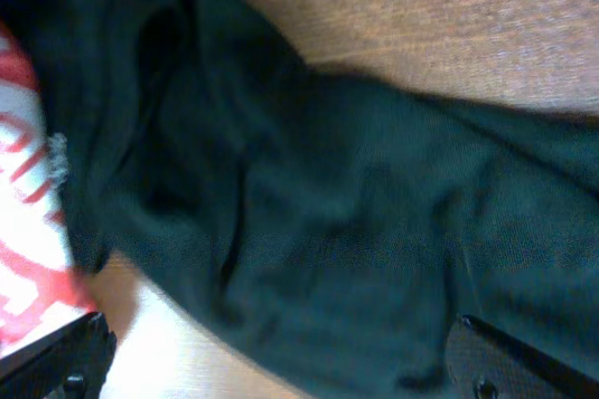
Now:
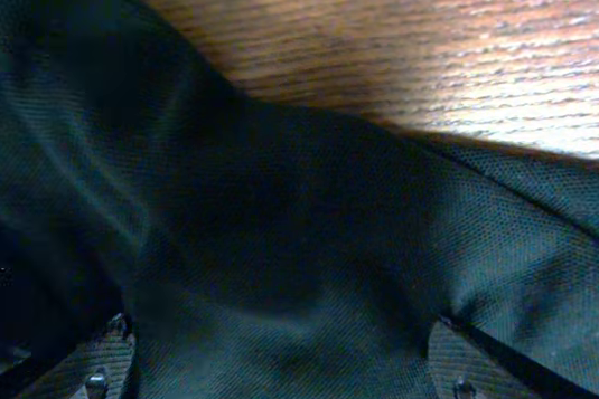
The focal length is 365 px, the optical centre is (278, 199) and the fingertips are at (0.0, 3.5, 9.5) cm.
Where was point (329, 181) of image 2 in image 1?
[355, 118]
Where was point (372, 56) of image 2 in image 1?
[385, 48]
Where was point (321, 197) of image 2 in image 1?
[352, 126]
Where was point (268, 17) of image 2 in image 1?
[329, 29]
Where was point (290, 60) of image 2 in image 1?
[340, 51]
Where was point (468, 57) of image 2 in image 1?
[438, 49]
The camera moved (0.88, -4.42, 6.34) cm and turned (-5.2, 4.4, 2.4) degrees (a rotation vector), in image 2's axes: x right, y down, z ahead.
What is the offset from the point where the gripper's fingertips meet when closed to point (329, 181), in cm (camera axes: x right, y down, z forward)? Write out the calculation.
Match in image 1: (355, 118)
Lens distortion: small
Without the rotation = (355, 118) rotated by (5.2, -4.4, -2.4) degrees = (323, 81)
Disparity in y = 81 - 181 = -100 px
Pixels from centre = 81 - 199 = -118 px
Depth = (focal length * move down - pixels from centre * move ahead) / disparity = (365 * (-4.42) - (-118) * 6.34) / (-100) = (-1613.3 - (-748.12)) / (-100) = -865.18 / (-100) = 8.7 cm
Right of the camera = (x - centre x) * depth / focal length = (329 - 278) * 8.7 / 365 = 1.2 cm
Down from the camera = (y - centre y) * depth / focal length = (181 - 199) * 8.7 / 365 = -0.4 cm
Offset = (right, down, depth) - fingertips = (1.2, -0.4, 8.7) - (0.0, 3.5, 9.5) = (1.2, -3.9, -0.8) cm
Between the fingers? no
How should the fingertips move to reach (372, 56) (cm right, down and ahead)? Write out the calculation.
Match in image 1: (385, 48)
Lens distortion: small
Without the rotation = (385, 48) rotated by (5.2, -4.4, -2.4) degrees = (352, 7)
Disparity in y = 7 - 56 = -49 px
Pixels from centre = 7 - 199 = -192 px
Depth = (focal length * move down - pixels from centre * move ahead) / disparity = (365 * (-4.42) - (-192) * 6.34) / (-49) = (-1613.3 - (-1217.28)) / (-49) = -396.02 / (-49) = 8.1 cm
Right of the camera = (x - centre x) * depth / focal length = (372 - 278) * 8.1 / 365 = 2.1 cm
Down from the camera = (y - centre y) * depth / focal length = (56 - 199) * 8.1 / 365 = -3.2 cm
Offset = (right, down, depth) - fingertips = (2.1, -3.2, 8.1) - (0.0, 3.5, 9.5) = (2.1, -6.7, -1.4) cm
Between the fingers? no
